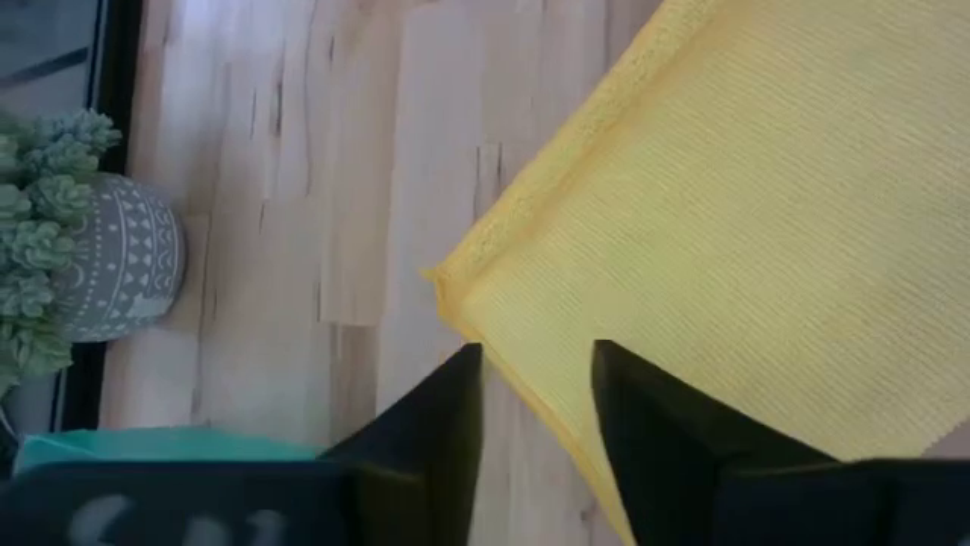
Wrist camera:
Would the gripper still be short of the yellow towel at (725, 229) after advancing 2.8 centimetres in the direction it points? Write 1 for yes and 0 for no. 1
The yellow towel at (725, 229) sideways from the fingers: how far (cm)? Right: 6.6 centimetres.
